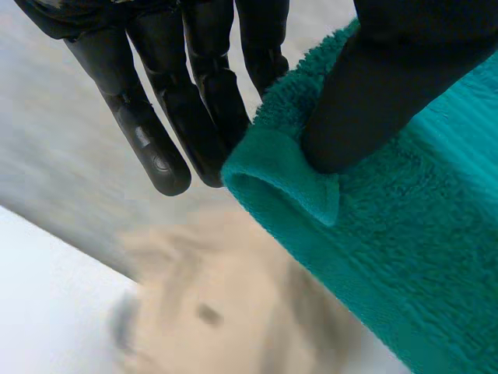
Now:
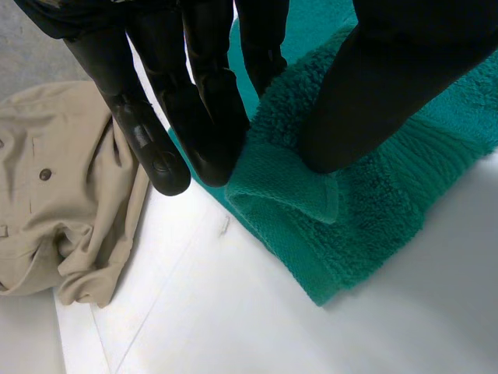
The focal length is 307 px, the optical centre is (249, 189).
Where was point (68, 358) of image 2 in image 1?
out of view
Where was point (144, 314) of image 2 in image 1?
out of view
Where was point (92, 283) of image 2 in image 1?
out of view
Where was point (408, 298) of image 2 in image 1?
out of view
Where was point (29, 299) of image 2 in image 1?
out of view
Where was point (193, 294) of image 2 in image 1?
out of view
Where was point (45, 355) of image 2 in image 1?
out of view
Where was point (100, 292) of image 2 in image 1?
out of view
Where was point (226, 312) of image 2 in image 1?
out of view
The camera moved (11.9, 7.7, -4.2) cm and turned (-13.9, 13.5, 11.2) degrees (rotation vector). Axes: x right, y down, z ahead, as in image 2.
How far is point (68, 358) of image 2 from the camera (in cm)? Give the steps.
Match in image 1: out of view, so can't triangulate
Estimated depth ≈ 34.1 cm
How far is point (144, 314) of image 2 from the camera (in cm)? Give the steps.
Match in image 1: out of view, so can't triangulate
Estimated depth ≈ 27.3 cm
